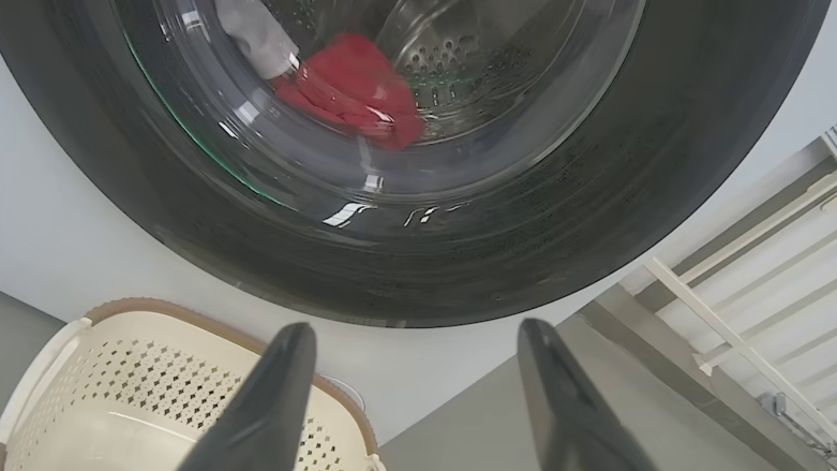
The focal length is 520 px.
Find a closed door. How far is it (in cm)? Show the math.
Location: (727, 90)
Edge pixels: (30, 102), (781, 102)
Apparent span = 781 - 30 = 751 px
Real span ≈ 47.5 cm
Depth = focal length * real span / apparent span = 520 * 47.5 / 751 = 32.9 cm
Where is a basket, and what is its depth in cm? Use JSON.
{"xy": [136, 364], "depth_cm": 48.8}
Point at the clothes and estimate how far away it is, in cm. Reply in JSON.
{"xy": [352, 90], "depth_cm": 44.7}
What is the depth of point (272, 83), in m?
0.429
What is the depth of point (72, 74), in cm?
32.2
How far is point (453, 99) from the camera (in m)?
0.446
